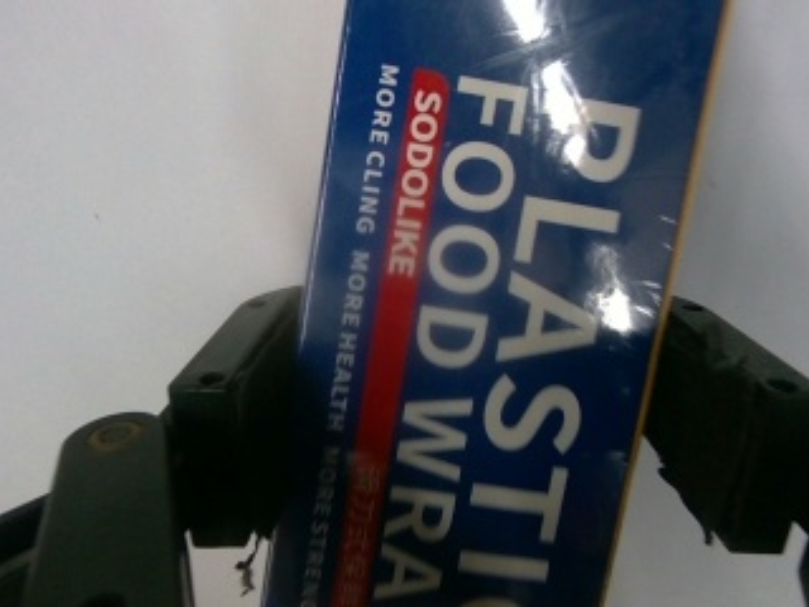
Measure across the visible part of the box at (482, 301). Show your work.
Physical size ≈ 4.5 cm
Endpoints: (308, 276), (661, 327)
Size in pixels = sqrt((661 - 308)^2 + (327 - 276)^2) = 357 px
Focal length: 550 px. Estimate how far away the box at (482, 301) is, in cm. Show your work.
Distance = focal length * physical size / size in pixels = 550 * 4.5 / 357 = 6.9 cm
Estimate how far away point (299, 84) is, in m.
0.126
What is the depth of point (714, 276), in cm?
13.3
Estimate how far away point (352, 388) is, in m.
0.070
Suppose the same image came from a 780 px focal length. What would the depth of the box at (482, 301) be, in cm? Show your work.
Distance = focal length * physical size / size in pixels = 780 * 4.5 / 357 = 9.8 cm
